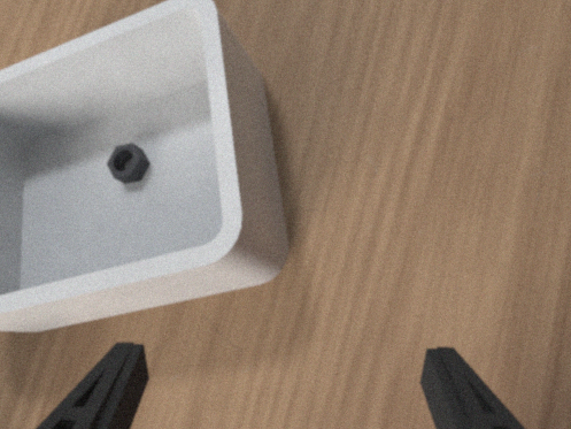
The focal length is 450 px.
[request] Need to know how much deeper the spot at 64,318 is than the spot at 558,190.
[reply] About 27 mm
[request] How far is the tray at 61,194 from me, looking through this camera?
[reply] About 183 mm
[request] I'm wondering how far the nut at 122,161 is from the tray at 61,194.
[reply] About 32 mm
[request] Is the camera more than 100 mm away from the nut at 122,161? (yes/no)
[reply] Yes
